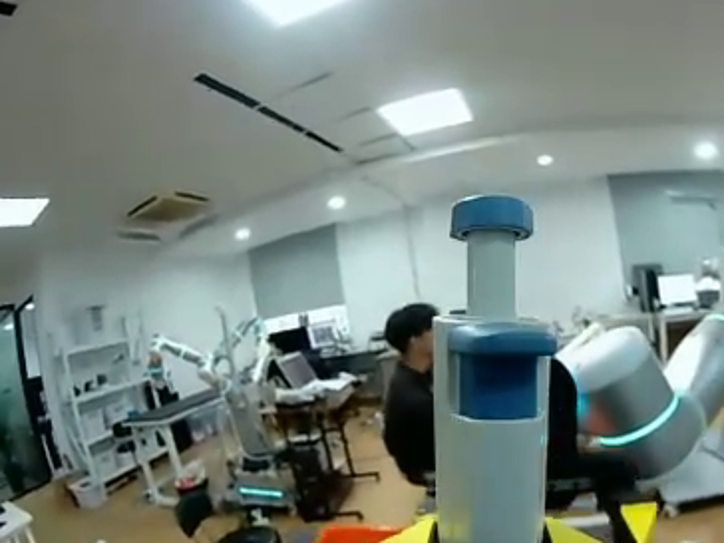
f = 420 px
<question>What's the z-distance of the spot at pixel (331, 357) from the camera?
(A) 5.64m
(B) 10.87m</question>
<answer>(A) 5.64m</answer>
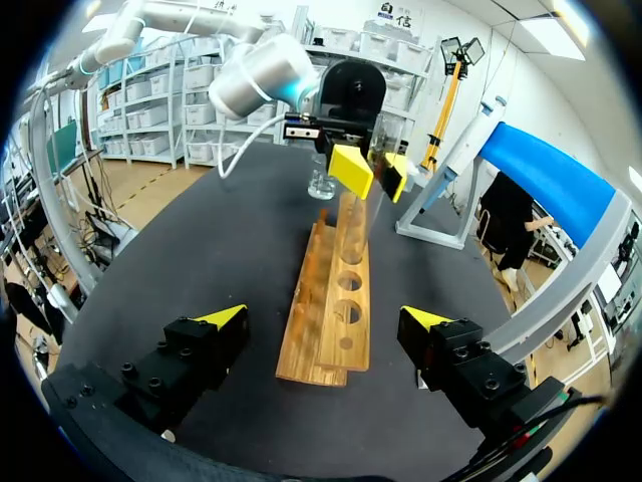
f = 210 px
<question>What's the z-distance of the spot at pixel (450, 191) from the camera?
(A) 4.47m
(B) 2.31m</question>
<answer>(B) 2.31m</answer>
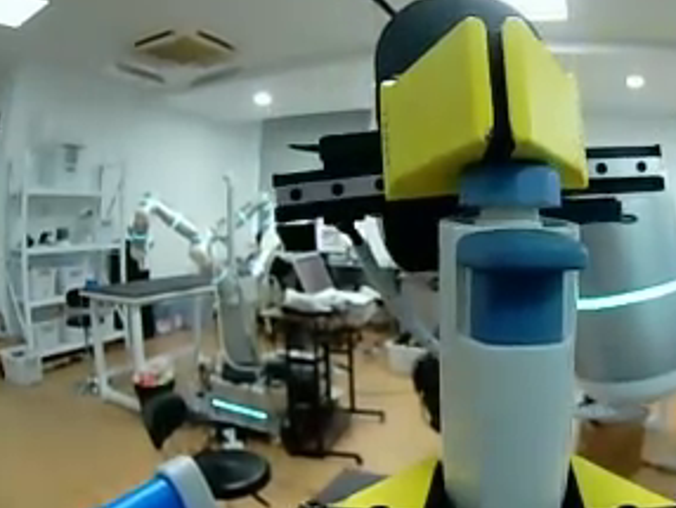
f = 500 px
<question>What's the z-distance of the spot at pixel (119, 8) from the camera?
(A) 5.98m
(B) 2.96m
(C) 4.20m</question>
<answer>(B) 2.96m</answer>
